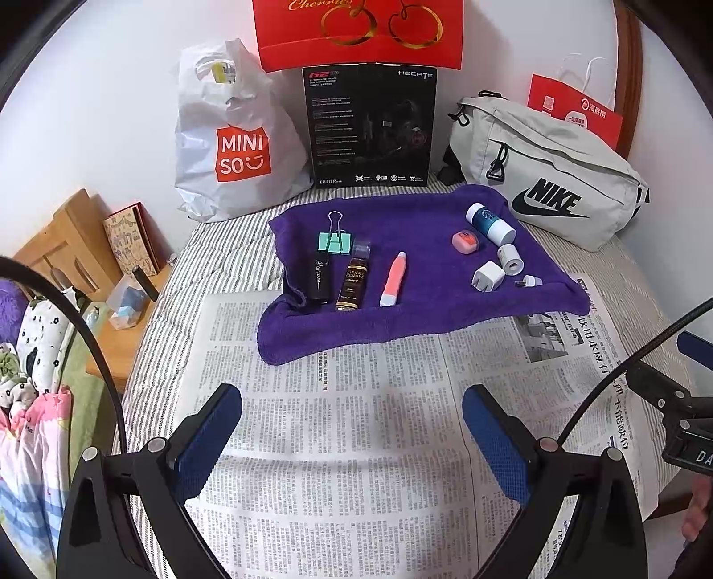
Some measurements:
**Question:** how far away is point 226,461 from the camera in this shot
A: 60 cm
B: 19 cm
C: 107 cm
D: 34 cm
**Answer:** B

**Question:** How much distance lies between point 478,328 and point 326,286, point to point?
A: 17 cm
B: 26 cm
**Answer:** A

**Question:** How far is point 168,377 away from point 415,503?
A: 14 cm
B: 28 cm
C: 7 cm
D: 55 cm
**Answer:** B

